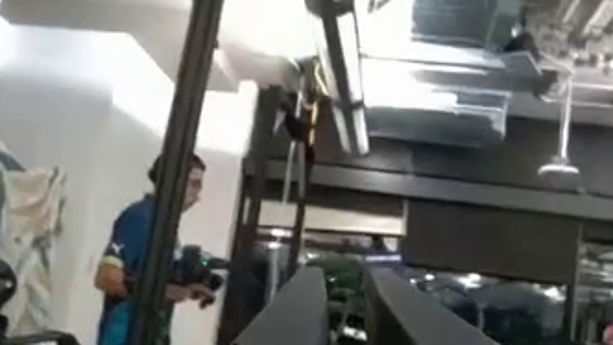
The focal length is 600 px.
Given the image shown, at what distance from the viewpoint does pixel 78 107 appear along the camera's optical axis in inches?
154.78

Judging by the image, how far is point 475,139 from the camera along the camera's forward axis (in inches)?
184.56

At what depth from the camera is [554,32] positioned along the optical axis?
3.67 meters

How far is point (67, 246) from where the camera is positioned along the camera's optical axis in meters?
3.65

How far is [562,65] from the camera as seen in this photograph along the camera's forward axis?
3.71 meters

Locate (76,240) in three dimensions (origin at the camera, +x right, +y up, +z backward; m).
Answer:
(-1.430, -0.426, -3.713)

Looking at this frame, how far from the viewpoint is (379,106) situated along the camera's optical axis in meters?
4.53

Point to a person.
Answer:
(117, 251)

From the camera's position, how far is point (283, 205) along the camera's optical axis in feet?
14.38

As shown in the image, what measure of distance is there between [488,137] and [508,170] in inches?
13.07

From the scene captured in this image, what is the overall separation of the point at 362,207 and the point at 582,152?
5.752 feet

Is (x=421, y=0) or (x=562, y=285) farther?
(x=562, y=285)

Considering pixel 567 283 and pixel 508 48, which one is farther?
pixel 567 283

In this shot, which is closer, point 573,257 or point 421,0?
point 421,0

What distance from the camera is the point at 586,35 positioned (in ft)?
12.02

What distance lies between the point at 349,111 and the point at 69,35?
195.1 cm

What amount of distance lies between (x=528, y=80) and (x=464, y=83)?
41.0cm

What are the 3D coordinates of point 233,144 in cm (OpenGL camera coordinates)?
(-54.2, 20.1, -448.5)
